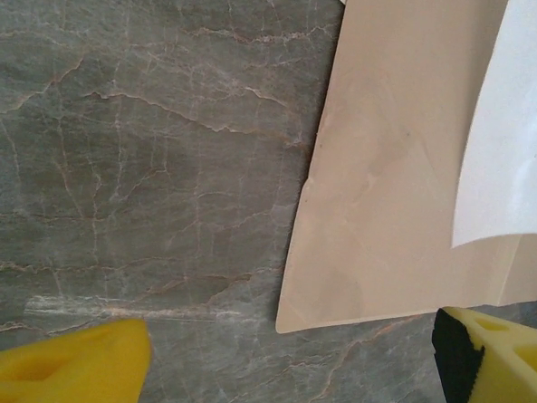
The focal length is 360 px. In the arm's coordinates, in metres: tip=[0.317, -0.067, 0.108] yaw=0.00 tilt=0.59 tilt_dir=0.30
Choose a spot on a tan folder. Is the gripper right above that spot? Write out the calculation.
Tan folder: at (371, 256)
Where the gripper would land: (184, 220)
Offset right in the image ≈ 0.124 m
Offset up in the image ≈ -0.051 m
Image right, in the arm's axes = (cos(yaw), sin(yaw)) = (cos(0.00), sin(0.00)) = (1.000, 0.000)
Image up, in the arm's axes = (-sin(yaw), cos(yaw)) = (0.000, 1.000)
Move = offset right × image right + offset up × image up = 0.124 × (1.000, 0.000) + (-0.051) × (0.000, 1.000) = (0.124, -0.051) m
Target = tip + move = (0.317, -0.067) + (0.124, -0.051) = (0.441, -0.118) m
Distance to move = √(0.124² + (-0.051)²) = 0.134 m
Lined up (within 0.02 m)? 0.134 ≥ 0.02, so no
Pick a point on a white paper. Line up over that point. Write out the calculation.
White paper: at (520, 171)
Where the gripper would land: (184, 220)
Offset right in the image ≈ 0.295 m
Offset up in the image ≈ -0.013 m (measured in the arm's xy plane; from this camera angle, the point appears above the landing spot)
Image right, in the arm's axes = (cos(yaw), sin(yaw)) = (cos(0.00), sin(0.00)) = (1.000, 0.000)
Image up, in the arm's axes = (-sin(yaw), cos(yaw)) = (0.000, 1.000)
Move = offset right × image right + offset up × image up = 0.295 × (1.000, 0.000) + (-0.013) × (0.000, 1.000) = (0.295, -0.013) m
Target = tip + move = (0.317, -0.067) + (0.295, -0.013) = (0.612, -0.080) m
Distance to move = √(0.295² + (-0.013)²) = 0.295 m
Lined up to begin with (within 0.02 m)? 0.295 ≥ 0.02, so no
